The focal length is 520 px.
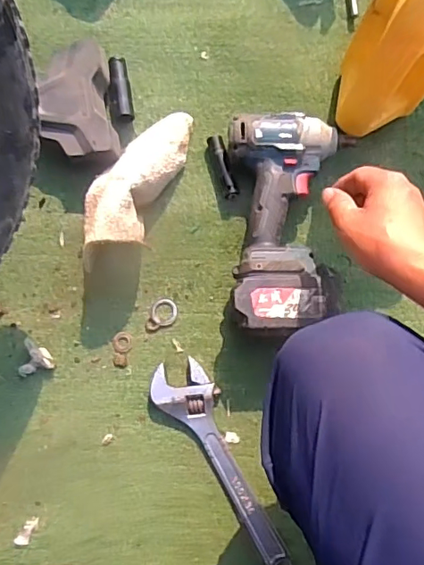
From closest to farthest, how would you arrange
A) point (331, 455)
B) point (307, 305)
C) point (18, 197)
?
point (331, 455)
point (18, 197)
point (307, 305)

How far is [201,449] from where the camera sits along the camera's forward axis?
61.0cm

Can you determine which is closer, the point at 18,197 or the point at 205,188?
the point at 18,197

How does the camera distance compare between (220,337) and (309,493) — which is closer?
(309,493)

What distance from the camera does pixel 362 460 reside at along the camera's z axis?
344 mm

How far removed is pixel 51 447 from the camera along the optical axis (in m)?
0.632

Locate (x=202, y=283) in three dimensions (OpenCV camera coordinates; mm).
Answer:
(-12, 2, 644)

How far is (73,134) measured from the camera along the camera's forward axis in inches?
24.35

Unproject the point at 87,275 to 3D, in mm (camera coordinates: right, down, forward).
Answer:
(-154, -8, 647)

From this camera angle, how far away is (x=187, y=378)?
2.038 ft

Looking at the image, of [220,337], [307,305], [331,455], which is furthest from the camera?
[220,337]

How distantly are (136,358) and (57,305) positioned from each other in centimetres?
11.8

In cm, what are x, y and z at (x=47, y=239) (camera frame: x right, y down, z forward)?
(-20.3, -5.2, 65.4)

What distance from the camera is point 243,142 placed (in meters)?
0.607

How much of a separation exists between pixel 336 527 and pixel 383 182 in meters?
0.292

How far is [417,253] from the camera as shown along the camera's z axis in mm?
413

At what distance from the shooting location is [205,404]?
1.995 feet

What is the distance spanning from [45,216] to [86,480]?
0.329 meters

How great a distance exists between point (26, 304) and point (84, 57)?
304 millimetres

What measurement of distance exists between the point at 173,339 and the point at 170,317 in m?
0.028

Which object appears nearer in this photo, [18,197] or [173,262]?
[18,197]

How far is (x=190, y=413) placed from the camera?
0.611 metres

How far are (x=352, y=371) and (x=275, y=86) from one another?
44.1 centimetres
